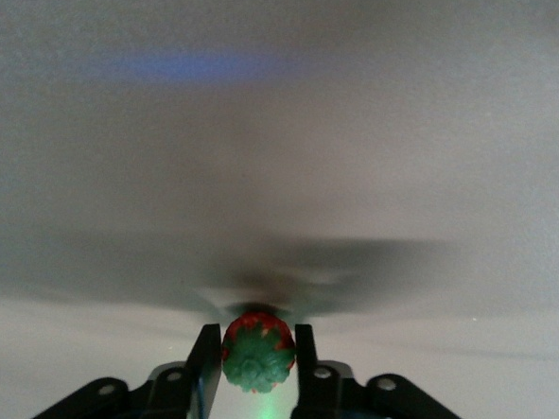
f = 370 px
**Question:** Who's farther from the camera here, the spot at pixel (201, 169) or the spot at pixel (227, 253)?
**Answer:** the spot at pixel (227, 253)

**Question:** How far does the spot at pixel (499, 343) lie from the point of view of this shot?
**Answer:** 0.165 m

**Question:** Is the spot at pixel (411, 249) in excess of 0.3 m from the lens? Return a boolean.
**Answer:** false

**Question:** Quick one: depth of the spot at pixel (224, 17)?
**Answer:** 0.074 m

**Question:** Work out how far the spot at pixel (227, 253) is from the spot at pixel (327, 250).
**Answer:** 0.035 m

**Question:** i need the depth for the spot at pixel (98, 115)
**Answer:** 0.093 m

